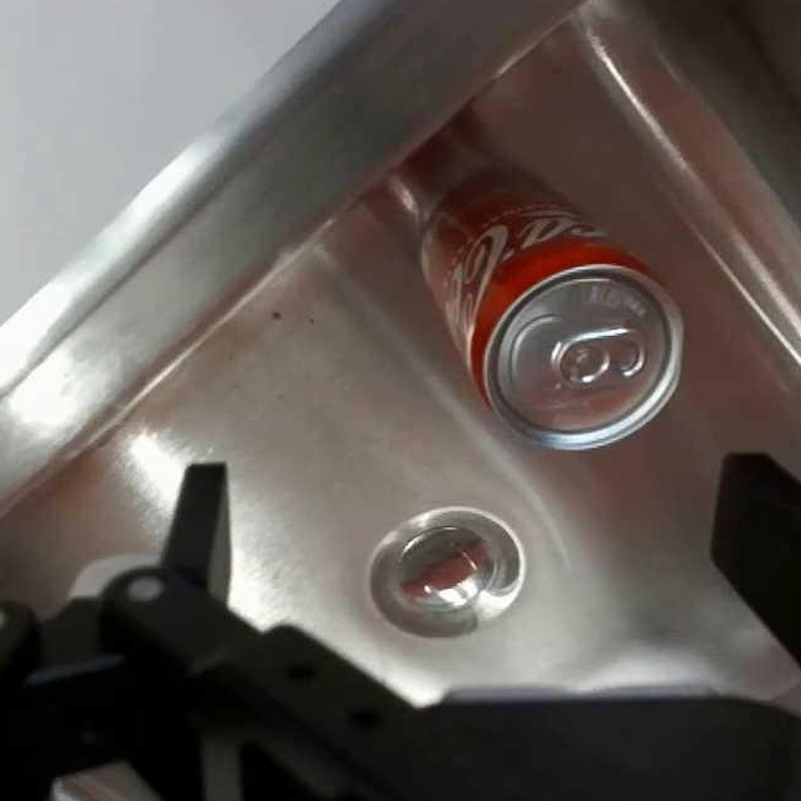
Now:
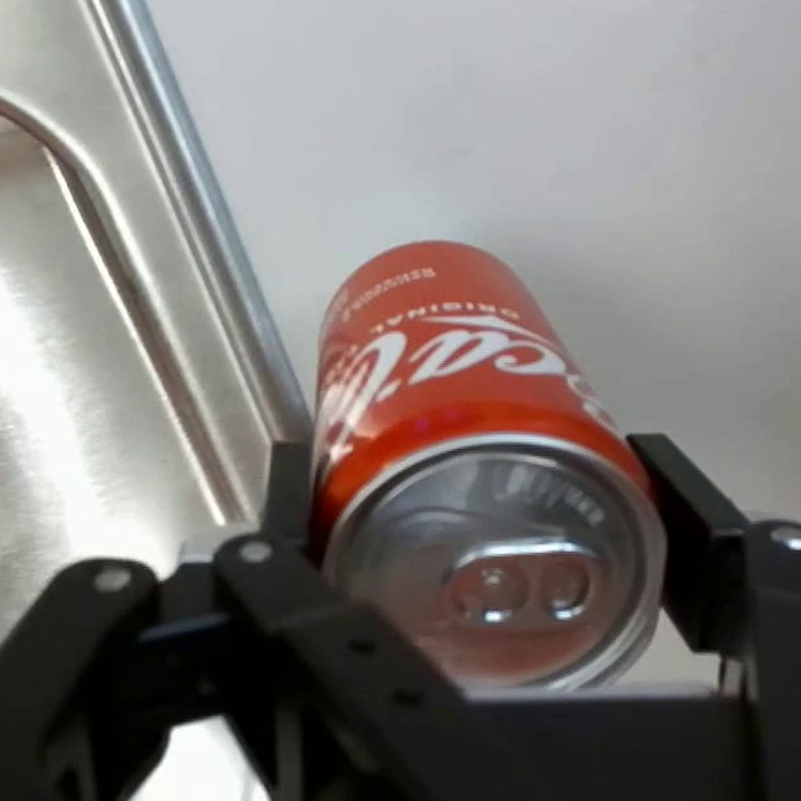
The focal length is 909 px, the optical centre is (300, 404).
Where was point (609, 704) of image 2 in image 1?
on the gripper
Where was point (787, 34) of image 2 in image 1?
out of view
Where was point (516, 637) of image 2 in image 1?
moved
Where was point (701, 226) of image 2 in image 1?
out of view
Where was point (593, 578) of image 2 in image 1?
moved
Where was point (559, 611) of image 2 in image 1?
moved
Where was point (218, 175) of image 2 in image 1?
out of view
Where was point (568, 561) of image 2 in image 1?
moved
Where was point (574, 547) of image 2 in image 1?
moved
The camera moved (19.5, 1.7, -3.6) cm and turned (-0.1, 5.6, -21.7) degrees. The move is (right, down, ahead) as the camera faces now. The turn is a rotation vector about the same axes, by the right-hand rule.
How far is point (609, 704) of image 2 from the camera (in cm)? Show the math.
Match in image 1: it moves with the camera, so can't triangulate
Depth by eye ≈ 9.6 cm
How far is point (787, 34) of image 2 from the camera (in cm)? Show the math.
Match in image 1: out of view, so can't triangulate
Depth by eye ≈ 22.8 cm
